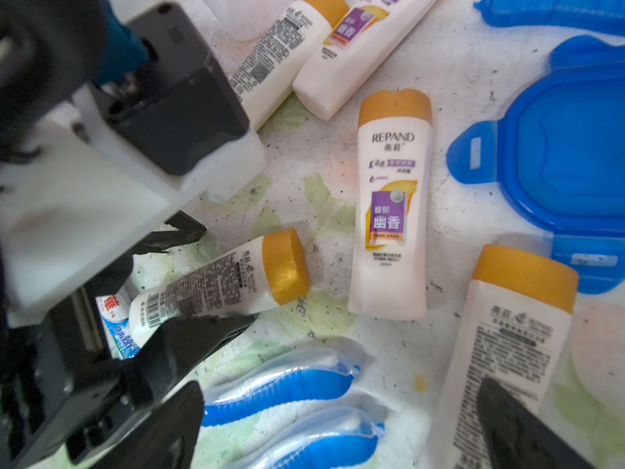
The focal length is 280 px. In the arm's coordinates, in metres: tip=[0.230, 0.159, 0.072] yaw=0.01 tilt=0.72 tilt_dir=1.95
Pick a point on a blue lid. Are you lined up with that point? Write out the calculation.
Blue lid: pixel (599, 148)
Going straight down, the gripper lands at: (374, 353)
Offset right in the image ≈ 0.115 m
Offset up in the image ≈ 0.098 m
Image right, in the arm's axes = (cos(yaw), sin(yaw)) = (cos(0.01), sin(0.01)) = (1.000, 0.010)
Image up, in the arm's axes = (-sin(yaw), cos(yaw)) = (-0.010, 1.000)
Move = offset right × image right + offset up × image up = 0.115 × (1.000, 0.010) + 0.098 × (-0.010, 1.000) = (0.114, 0.099) m
Target = tip + move = (0.230, 0.159) + (0.114, 0.099) = (0.344, 0.258) m
Length of the move = √(0.114² + 0.099²) = 0.151 m
Lined up (within 0.02 m)? 0.151 ≥ 0.02, so no
